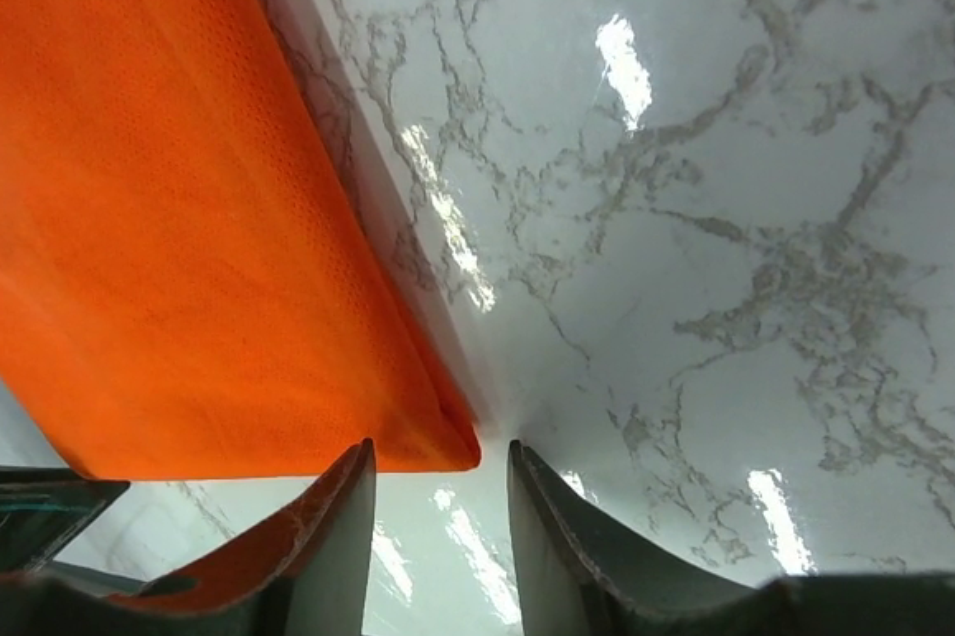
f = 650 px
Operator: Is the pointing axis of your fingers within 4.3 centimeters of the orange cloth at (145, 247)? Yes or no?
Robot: No
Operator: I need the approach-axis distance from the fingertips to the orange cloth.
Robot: 4.9 centimeters
